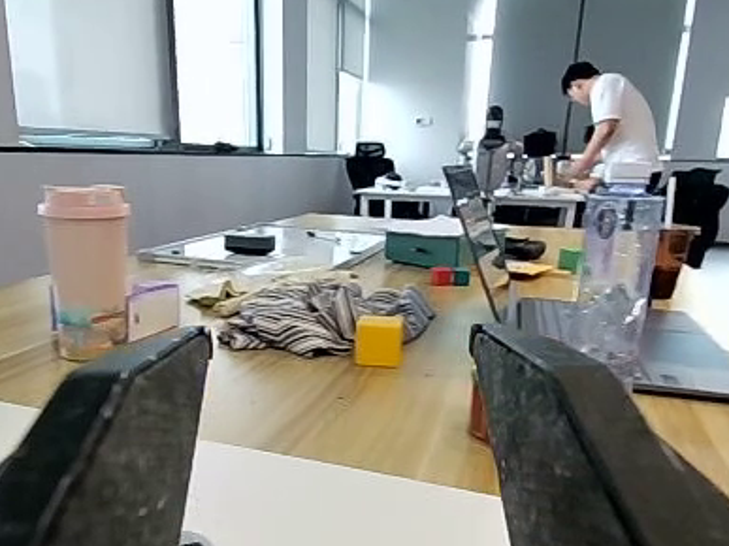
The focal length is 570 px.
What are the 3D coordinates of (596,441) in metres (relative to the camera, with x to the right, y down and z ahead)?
(0.025, 0.018, 0.062)

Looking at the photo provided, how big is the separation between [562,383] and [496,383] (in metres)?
0.019

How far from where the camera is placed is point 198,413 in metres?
0.094

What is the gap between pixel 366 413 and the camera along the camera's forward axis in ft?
1.645

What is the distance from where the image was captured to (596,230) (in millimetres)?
514

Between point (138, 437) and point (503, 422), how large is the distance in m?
0.051

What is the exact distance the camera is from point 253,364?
0.605m

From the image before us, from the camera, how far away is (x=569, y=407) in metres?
0.067

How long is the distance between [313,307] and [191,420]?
62.2cm

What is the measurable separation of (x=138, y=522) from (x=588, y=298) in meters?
0.501

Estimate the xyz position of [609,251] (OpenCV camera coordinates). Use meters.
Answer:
(0.208, -0.017, 0.507)

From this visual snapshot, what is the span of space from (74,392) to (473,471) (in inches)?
15.46

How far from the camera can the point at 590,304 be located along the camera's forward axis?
0.513 metres

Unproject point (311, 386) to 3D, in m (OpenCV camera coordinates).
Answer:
(-0.052, 0.112, 0.553)

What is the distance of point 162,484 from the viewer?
7.5cm

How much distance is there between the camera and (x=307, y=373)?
58.5 centimetres

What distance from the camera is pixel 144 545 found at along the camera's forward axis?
0.068 metres
